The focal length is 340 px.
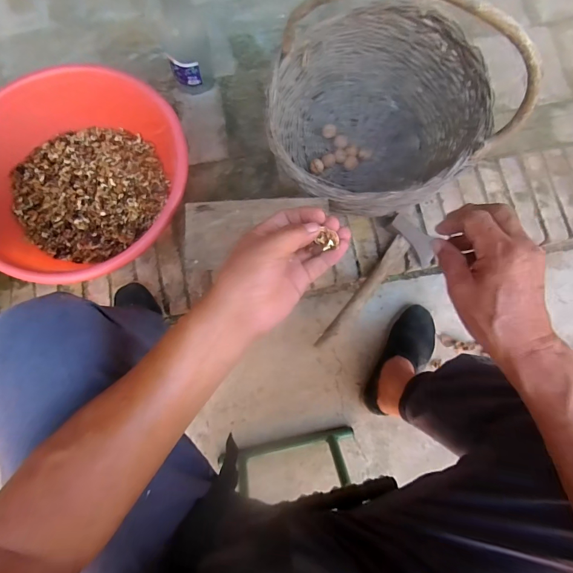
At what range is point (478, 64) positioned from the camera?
65.9 cm

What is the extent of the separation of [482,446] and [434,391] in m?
0.157

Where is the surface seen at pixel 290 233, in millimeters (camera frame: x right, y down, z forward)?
(3, -51, 325)

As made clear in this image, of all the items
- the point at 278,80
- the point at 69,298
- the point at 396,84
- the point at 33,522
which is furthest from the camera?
the point at 396,84

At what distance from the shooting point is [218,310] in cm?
29.9

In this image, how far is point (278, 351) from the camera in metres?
0.814

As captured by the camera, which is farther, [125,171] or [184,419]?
[125,171]

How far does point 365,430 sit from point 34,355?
2.298 feet

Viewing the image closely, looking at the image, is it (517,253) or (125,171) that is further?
(125,171)

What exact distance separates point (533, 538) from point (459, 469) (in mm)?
88

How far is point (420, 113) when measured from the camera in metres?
0.814

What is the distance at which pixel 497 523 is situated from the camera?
1.260ft

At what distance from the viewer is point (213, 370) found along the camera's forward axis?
0.992ft

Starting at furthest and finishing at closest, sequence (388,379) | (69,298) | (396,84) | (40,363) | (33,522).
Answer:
(396,84) → (388,379) → (69,298) → (40,363) → (33,522)

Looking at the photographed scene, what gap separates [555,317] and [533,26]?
77.0 cm

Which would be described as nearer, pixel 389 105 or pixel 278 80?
pixel 278 80

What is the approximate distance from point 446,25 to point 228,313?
29.31 inches

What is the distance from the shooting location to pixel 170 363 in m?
0.285

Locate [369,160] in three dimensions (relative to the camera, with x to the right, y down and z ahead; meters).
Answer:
(0.201, -0.309, 0.834)

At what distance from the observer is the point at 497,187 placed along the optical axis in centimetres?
86.5

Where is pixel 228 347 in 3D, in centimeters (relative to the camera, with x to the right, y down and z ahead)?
(-5.3, 5.4, 30.6)

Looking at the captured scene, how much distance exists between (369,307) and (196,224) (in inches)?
17.96

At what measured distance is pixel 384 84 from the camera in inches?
32.26
